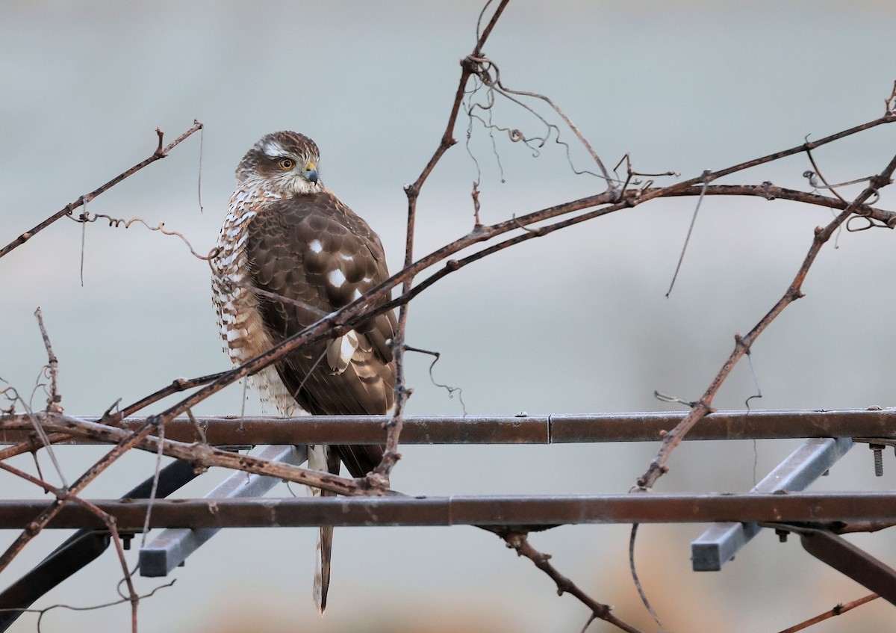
lens-to-hawk distance ... 121 cm
the hawk major axis length ... 35 cm
width of the hawk in scene ... 13 cm
